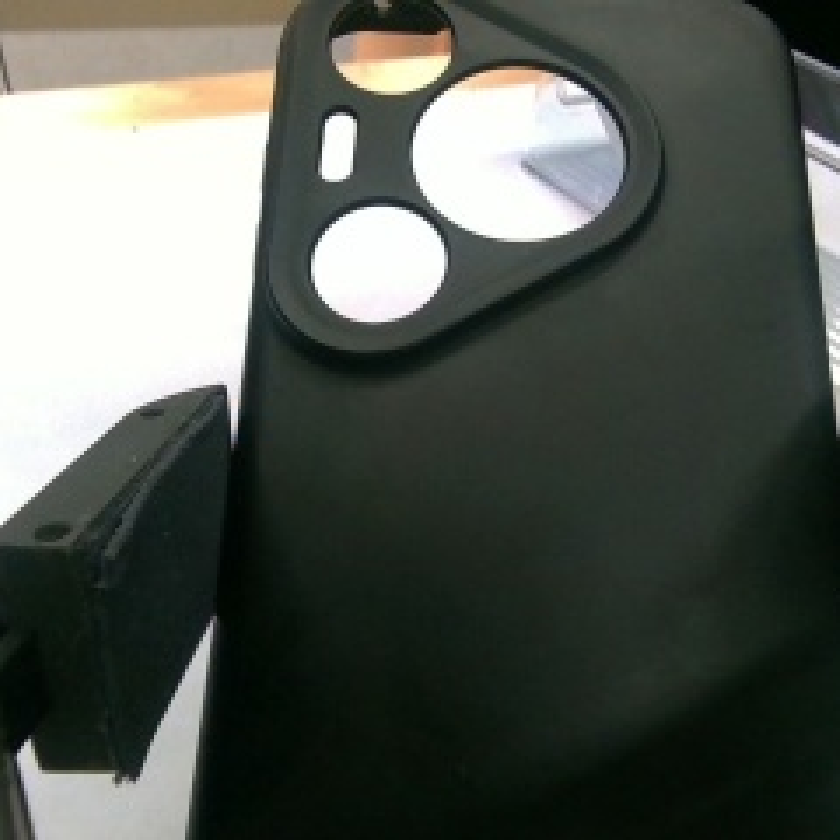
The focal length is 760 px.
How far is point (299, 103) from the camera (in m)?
0.097
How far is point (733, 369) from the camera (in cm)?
8.8
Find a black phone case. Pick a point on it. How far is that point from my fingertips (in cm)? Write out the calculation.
Where the fingertips would meet: pixel (523, 433), depth ≈ 11.2 cm
Black phone case: pixel (540, 638), depth ≈ 7.9 cm
Ahead = object depth - fingertip depth = 7.9 - 11.2 = -3.3 cm
Right of the fingertips ≈ -0.1 cm
Down from the fingertips ≈ 2.1 cm
Total distance = √(ahead² + right² + down²) = √((-3.3)² + (-0.1)² + 2.1²) = 3.9 cm
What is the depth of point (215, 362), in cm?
24.7
